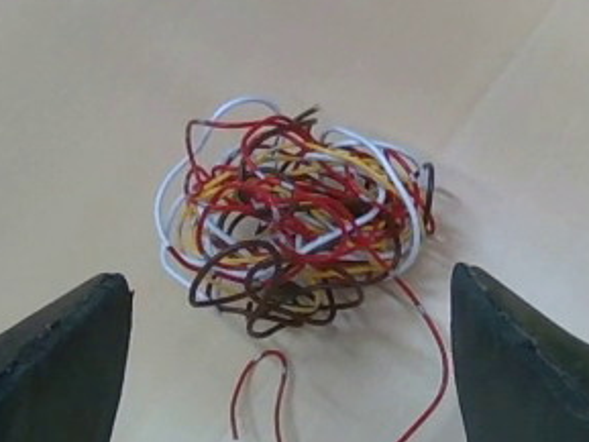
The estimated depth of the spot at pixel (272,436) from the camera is 25.6 cm.
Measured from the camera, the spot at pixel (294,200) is 22.8 cm away.
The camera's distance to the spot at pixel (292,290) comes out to 23.8 cm.
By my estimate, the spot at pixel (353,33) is 29.9 cm from the camera.
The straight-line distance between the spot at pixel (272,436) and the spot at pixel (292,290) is 5.1 cm.
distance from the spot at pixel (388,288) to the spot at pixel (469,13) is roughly 10.4 cm
